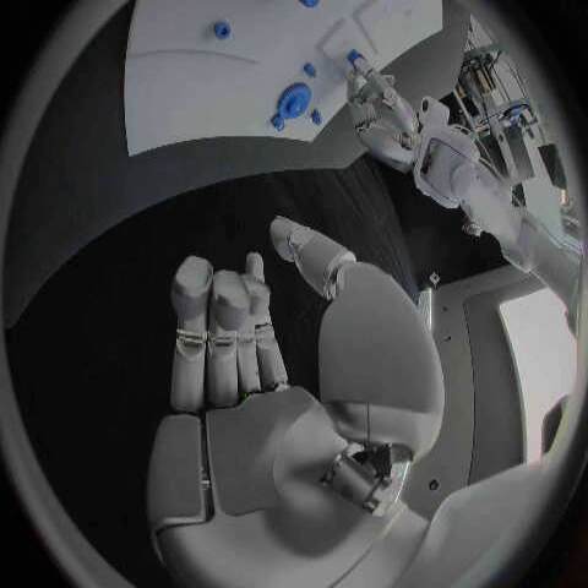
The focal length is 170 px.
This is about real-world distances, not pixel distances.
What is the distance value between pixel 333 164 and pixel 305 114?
406mm

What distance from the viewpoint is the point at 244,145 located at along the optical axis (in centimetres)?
24.5

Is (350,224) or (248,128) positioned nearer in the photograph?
(248,128)

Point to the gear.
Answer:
(292, 102)

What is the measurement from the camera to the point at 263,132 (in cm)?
24.1

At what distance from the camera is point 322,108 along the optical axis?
0.245 m

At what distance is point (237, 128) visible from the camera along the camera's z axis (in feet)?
0.647

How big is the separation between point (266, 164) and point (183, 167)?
206 mm

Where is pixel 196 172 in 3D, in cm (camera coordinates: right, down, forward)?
(-15.9, -16.7, 23.0)

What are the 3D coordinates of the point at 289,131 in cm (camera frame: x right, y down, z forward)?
(0.1, -25.9, 27.3)

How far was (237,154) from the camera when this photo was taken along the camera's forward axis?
25.9 cm

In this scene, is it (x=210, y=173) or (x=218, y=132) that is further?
(x=210, y=173)

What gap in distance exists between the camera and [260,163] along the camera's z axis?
0.331m

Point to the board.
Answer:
(221, 87)

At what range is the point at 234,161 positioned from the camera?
271 millimetres

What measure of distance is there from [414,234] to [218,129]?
3641 mm

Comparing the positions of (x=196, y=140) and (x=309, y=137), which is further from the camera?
(x=309, y=137)

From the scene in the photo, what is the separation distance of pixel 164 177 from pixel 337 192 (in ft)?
4.123

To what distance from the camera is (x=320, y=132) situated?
0.333m
